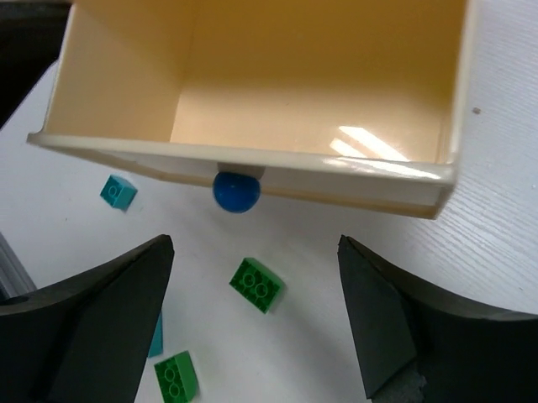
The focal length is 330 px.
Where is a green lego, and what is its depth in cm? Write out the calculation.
Pixel: (256, 283)
Endpoints: (238, 269), (275, 298)
Apparent span = sqrt((275 - 238)**2 + (298 - 269)**2) = 47 px
Actual span ~ 4.7 cm
Distance from the camera = focal length * actual span / apparent span = 330 * 4.7 / 47 = 33.0 cm
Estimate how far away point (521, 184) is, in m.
0.26
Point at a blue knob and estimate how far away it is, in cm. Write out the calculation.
Pixel: (236, 191)
Endpoints: (212, 189), (259, 197)
Apparent span = sqrt((259 - 212)**2 + (197 - 189)**2) = 48 px
Actual span ~ 1.8 cm
Distance from the camera = focal length * actual span / apparent span = 330 * 1.8 / 48 = 12.4 cm
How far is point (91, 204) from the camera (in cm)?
45.6
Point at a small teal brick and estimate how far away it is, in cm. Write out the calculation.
Pixel: (118, 192)
Endpoints: (104, 185), (131, 200)
Apparent span = sqrt((131 - 104)**2 + (200 - 185)**2) = 31 px
Actual span ~ 4.0 cm
Distance from the camera = focal length * actual span / apparent span = 330 * 4.0 / 31 = 42.6 cm
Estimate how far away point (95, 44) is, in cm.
14.5
